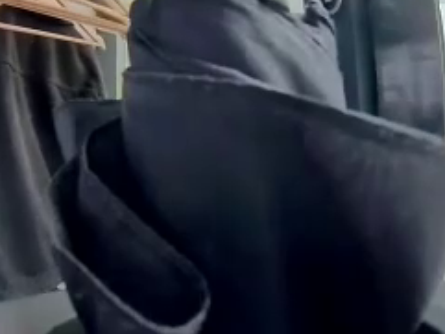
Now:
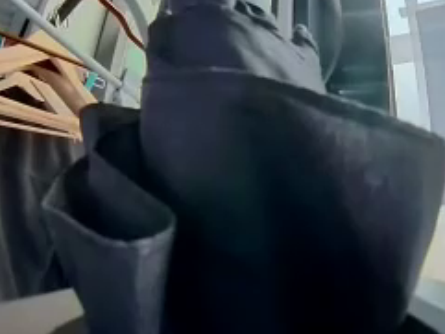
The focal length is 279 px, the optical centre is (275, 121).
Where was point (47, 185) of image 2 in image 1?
[75, 94]
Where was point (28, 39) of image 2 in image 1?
out of view
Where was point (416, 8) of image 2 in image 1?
out of view
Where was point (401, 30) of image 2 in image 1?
out of view
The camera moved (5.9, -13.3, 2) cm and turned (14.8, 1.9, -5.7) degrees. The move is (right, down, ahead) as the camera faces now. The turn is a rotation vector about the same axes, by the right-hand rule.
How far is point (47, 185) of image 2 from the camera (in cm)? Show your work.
Match in image 1: (75, 94)
Lens distortion: too large to triangulate
Estimated depth ≈ 62.7 cm
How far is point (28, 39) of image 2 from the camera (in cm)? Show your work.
Match in image 1: out of view, so can't triangulate
Estimated depth ≈ 37.2 cm
